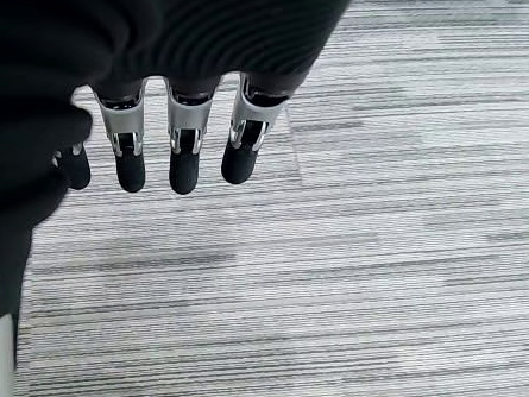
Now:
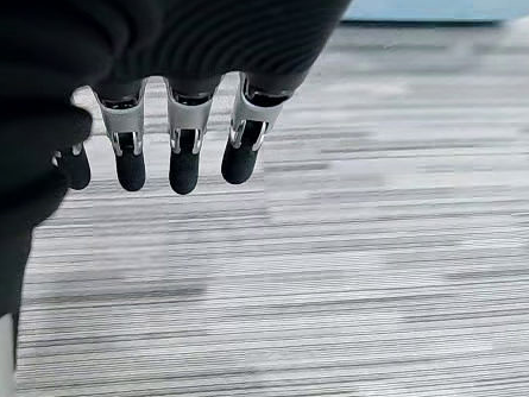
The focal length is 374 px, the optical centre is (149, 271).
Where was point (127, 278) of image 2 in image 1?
[153, 245]
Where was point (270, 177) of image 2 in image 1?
[297, 138]
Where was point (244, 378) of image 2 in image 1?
[278, 344]
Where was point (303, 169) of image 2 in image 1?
[335, 129]
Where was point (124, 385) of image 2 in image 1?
[155, 352]
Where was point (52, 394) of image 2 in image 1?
[85, 360]
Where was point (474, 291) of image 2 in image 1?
[520, 251]
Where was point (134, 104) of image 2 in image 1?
on the gripper
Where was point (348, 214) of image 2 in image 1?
[385, 174]
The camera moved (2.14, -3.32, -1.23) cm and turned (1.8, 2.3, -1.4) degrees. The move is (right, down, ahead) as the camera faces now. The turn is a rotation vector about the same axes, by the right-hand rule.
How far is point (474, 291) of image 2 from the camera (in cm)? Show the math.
In image 1: (520, 251)
Lens distortion: small
Corrected for the turn = (520, 251) rotated by (-1.8, -2.3, 1.4) degrees = (491, 272)
Shift in y = 272 - 291 = -19 px
Pixels from centre = 272 - 271 = 1 px
Depth = (focal length × move down - pixels from centre × move ahead) / shift = (374 × (-3.32) - 1 × (-1.23)) / (-19) = (-1241.68 - (-1.23)) / (-19) = -1240.45 / (-19) = 65.3 cm
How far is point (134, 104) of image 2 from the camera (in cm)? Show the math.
In image 1: it moves with the camera, so can't triangulate
Depth ≈ 14.6 cm
